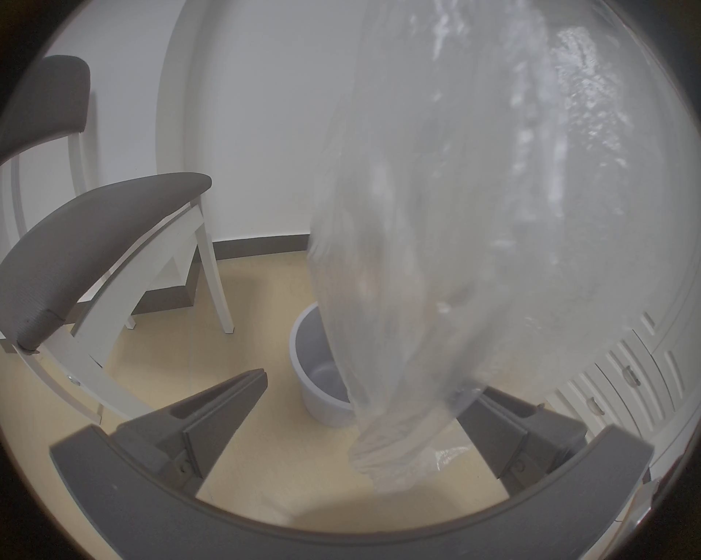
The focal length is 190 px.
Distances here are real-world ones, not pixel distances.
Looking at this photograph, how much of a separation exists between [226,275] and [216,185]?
0.367 meters

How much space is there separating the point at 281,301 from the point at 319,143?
667mm

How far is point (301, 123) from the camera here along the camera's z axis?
60.0 cm

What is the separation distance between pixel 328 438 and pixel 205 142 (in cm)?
98.2

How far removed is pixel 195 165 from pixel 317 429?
92.2 cm

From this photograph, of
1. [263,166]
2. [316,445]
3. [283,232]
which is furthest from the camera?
[283,232]

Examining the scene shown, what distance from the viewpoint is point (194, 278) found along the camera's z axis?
1.983 ft

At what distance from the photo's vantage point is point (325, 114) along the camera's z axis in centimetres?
61.2

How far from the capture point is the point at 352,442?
0.351m

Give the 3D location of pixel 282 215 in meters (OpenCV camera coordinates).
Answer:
(-0.308, -0.297, 0.815)

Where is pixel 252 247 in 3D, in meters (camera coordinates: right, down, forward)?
(-0.461, -0.154, 0.828)

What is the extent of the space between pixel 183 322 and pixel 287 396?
41.9cm

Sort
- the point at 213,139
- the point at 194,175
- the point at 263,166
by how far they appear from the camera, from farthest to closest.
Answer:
the point at 263,166 → the point at 213,139 → the point at 194,175

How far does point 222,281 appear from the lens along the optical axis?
2.221 feet

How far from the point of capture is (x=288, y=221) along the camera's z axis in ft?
2.779

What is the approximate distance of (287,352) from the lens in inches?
20.18

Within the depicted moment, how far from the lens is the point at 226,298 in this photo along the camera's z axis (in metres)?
0.616

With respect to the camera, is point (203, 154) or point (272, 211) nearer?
point (203, 154)

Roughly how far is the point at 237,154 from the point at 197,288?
53.8 centimetres

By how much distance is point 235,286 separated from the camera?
67.4cm

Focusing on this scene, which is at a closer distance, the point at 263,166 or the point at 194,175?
the point at 194,175

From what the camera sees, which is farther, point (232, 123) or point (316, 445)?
point (232, 123)

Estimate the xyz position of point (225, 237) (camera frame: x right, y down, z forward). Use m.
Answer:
(-0.553, -0.187, 0.735)
